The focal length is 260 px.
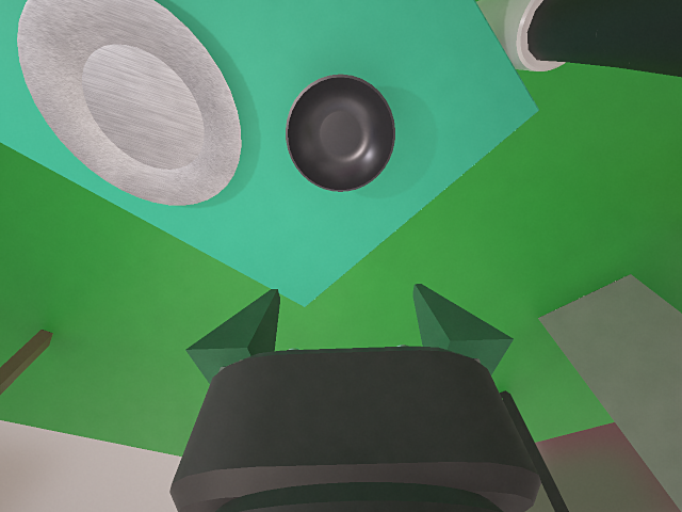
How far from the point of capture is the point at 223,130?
371 millimetres

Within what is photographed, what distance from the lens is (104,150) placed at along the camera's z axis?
1.282 ft

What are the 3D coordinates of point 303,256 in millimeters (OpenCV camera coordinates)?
(-77, 1, 528)

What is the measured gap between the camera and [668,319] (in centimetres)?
128.2

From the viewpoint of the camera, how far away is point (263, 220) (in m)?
0.476

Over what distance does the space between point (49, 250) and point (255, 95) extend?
1763 mm

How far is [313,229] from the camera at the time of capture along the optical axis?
19.24 inches

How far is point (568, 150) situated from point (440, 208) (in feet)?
1.744

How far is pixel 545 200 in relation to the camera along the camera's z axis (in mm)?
1200

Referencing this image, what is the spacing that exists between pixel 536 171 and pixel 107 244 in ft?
6.879

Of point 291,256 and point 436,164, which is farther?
point 291,256

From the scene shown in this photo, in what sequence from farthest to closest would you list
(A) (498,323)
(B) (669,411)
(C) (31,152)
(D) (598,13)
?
(A) (498,323) > (B) (669,411) > (C) (31,152) > (D) (598,13)

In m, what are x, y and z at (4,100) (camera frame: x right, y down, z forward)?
(-0.464, -0.214, 0.358)

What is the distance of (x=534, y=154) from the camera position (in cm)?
107.2

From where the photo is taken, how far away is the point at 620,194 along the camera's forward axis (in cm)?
118.4

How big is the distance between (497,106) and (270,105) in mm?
317

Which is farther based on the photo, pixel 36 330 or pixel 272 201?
pixel 36 330

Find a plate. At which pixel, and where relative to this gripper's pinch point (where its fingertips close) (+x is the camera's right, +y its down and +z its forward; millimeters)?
(131, 96), offset (-286, -234, 219)

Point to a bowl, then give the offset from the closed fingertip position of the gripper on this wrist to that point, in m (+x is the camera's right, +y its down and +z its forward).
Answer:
(340, 132), offset (-0.003, -0.199, 0.247)
